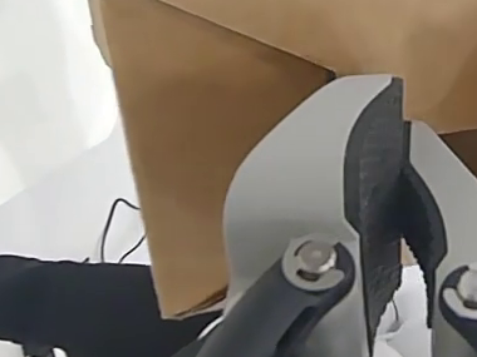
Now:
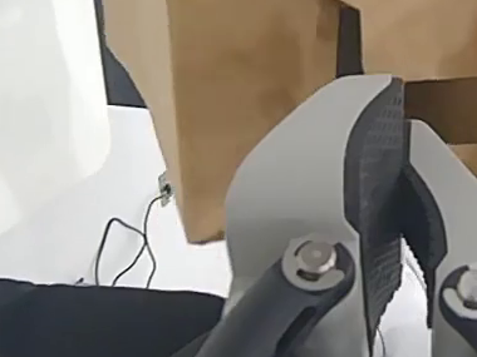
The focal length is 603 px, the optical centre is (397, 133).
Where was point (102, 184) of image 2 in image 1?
[108, 157]
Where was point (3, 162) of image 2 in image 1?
out of view
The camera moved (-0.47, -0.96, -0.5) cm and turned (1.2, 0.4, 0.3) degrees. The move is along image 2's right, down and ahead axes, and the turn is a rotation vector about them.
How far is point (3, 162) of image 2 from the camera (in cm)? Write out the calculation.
In image 1: out of view, so can't triangulate
Estimated depth ≈ 49.1 cm
